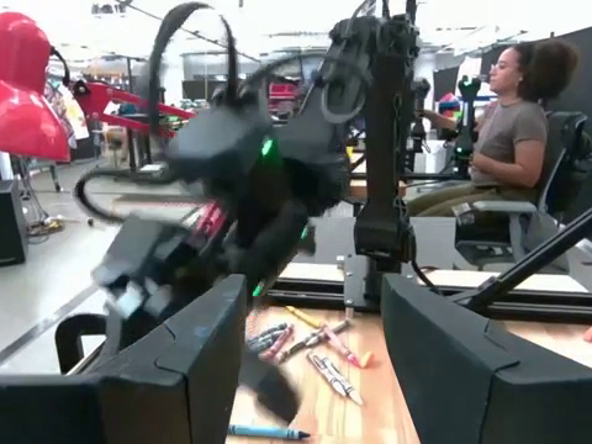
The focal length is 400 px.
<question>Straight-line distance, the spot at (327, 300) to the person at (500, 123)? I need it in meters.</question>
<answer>1.42</answer>
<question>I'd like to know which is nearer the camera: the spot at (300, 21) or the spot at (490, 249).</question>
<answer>spot at (490, 249)</answer>
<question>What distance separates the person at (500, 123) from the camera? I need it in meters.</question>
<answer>1.69</answer>
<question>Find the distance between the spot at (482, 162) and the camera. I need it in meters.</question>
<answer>1.67</answer>
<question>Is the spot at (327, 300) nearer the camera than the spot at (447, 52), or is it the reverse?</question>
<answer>spot at (327, 300)</answer>
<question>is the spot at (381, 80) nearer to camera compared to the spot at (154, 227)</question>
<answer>No.</answer>
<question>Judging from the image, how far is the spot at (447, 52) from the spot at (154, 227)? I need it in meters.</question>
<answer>5.24</answer>
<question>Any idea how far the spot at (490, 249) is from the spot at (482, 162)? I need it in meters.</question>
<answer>0.36</answer>
